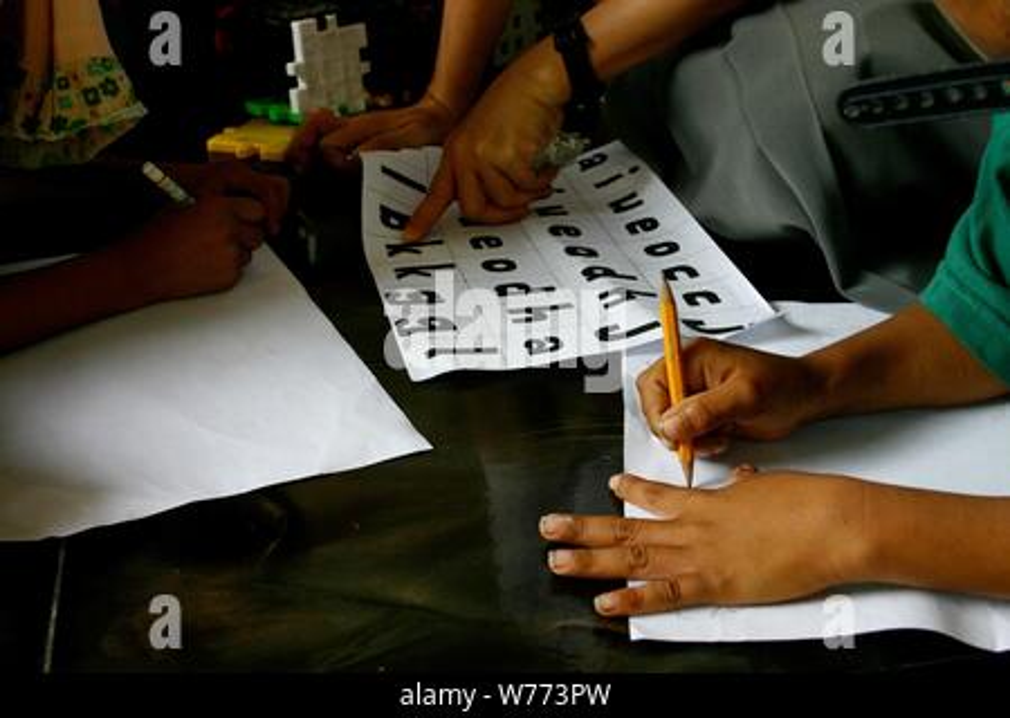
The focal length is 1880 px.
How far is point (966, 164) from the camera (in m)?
1.162
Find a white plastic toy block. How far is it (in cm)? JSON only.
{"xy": [328, 66], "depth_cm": 136.6}
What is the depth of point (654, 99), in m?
1.292
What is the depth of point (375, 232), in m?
1.231
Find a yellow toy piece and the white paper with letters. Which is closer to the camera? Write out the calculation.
Yellow toy piece: at (254, 142), depth: about 135.9 cm
White paper with letters: at (546, 270), depth: about 118.0 cm
Depths: 118.0 < 135.9
Closer to the camera: white paper with letters
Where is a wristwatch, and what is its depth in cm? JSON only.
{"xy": [580, 77], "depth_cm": 125.5}
